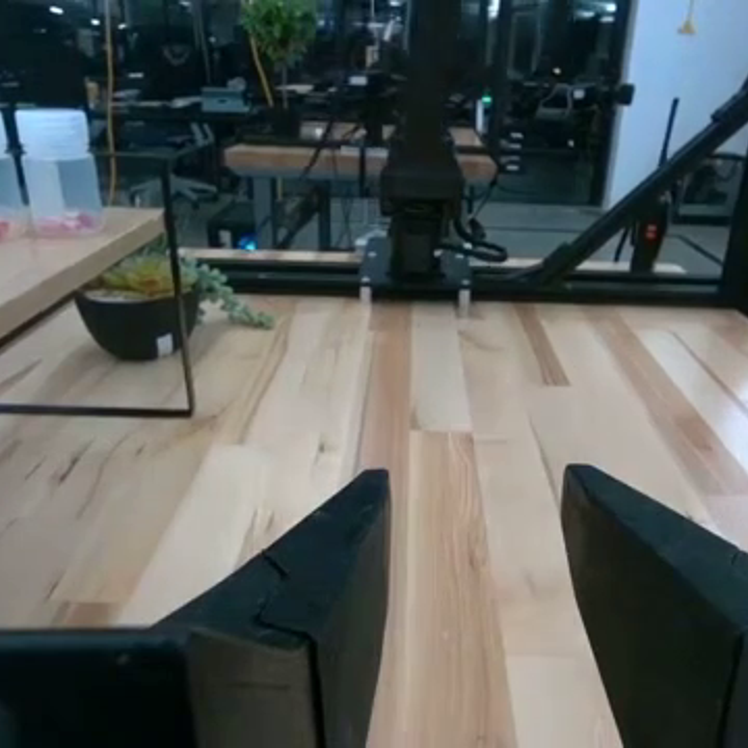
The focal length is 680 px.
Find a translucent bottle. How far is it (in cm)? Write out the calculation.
Pixel: (63, 196)
Edges: (26, 176), (94, 165)
Size in pixels = sqrt((94 - 26)**2 + (176 - 165)**2) = 69 px
Physical size ~ 3.6 cm
Distance = focal length * physical size / size in pixels = 680 * 3.6 / 69 = 35.5 cm
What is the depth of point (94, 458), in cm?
43.7
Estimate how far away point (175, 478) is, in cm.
41.7
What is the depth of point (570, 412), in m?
0.520
